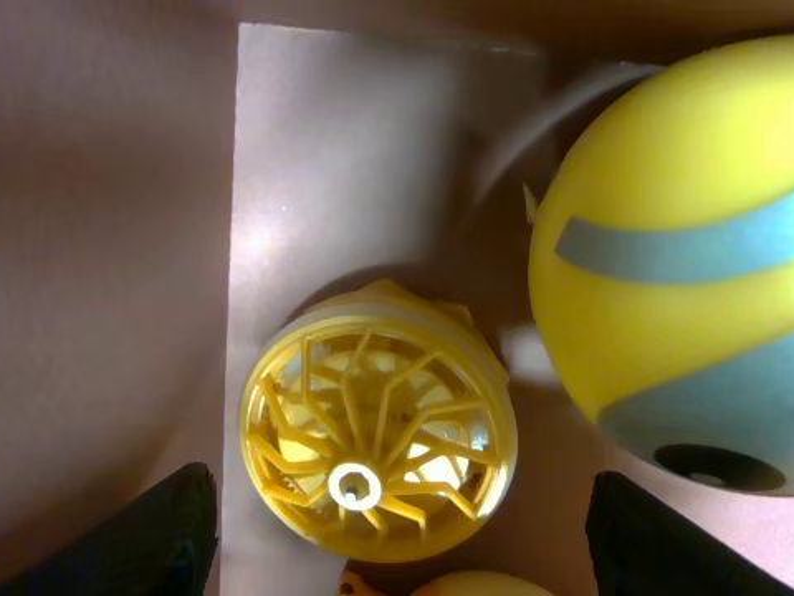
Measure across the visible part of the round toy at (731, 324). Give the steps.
Real span ≈ 5.8 cm
Edge pixels: (731, 45), (731, 489)
Apparent span = 489 − 45 = 444 px
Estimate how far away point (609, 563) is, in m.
0.09
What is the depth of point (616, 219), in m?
0.07
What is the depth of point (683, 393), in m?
0.07
